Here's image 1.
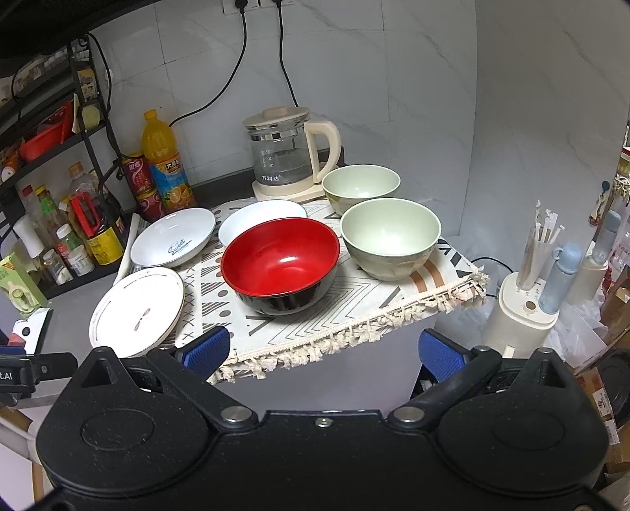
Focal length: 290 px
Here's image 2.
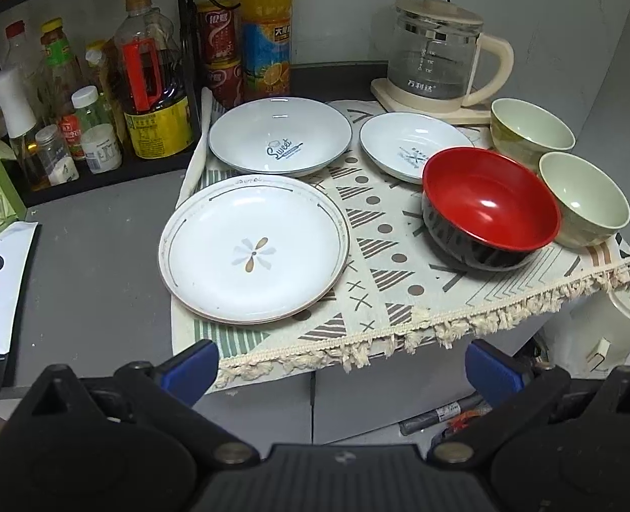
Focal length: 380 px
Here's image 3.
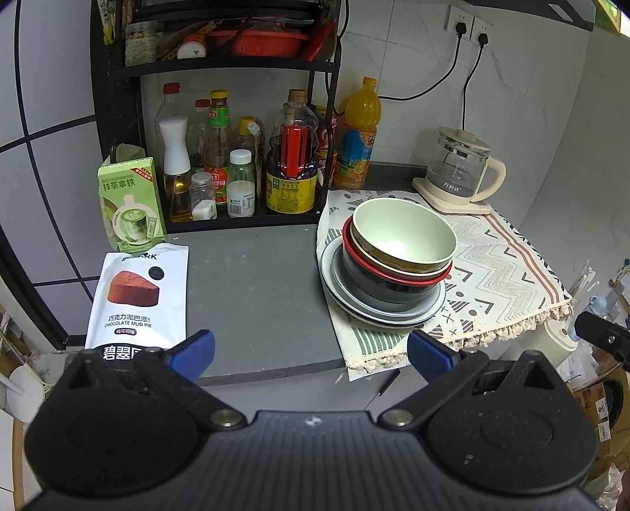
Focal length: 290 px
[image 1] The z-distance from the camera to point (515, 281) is 0.736 metres.
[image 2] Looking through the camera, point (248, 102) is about 0.611 metres away.
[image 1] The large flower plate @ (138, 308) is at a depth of 0.440 metres.
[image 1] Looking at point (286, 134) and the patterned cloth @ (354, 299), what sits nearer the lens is the patterned cloth @ (354, 299).
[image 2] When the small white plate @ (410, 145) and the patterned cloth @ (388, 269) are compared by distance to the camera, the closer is the patterned cloth.
